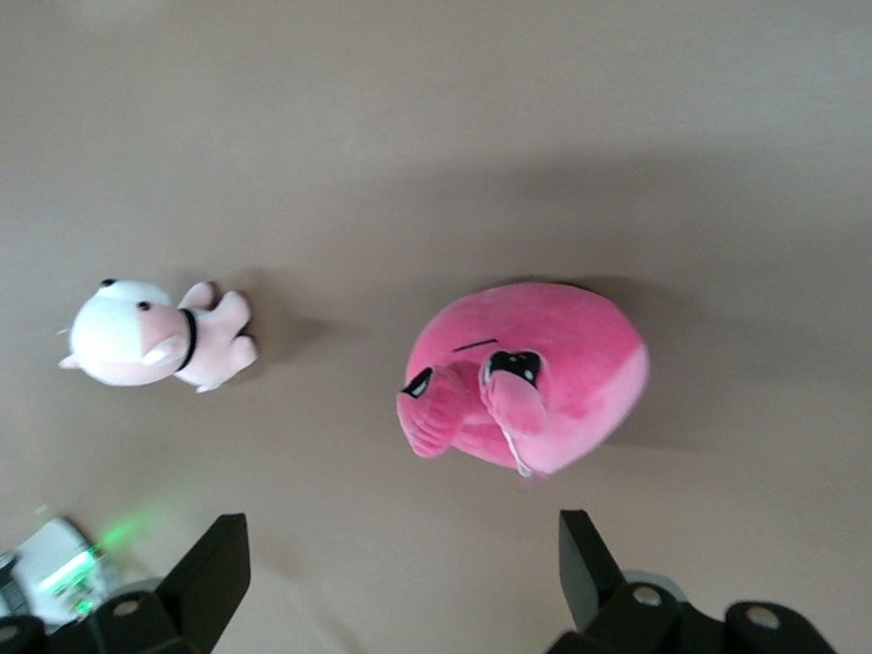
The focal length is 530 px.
Picture the camera frozen in place: which way must the small pale pink-and-white plush animal move to reach the horizontal centre of the image?
=> Right.
With an aperture of 58 millimetres, is the gripper too narrow for the small pale pink-and-white plush animal?
=> Yes.
in this photo, which way does the pink toy have to slide to end up at the small pale pink-and-white plush animal: right or left?
=> Left.
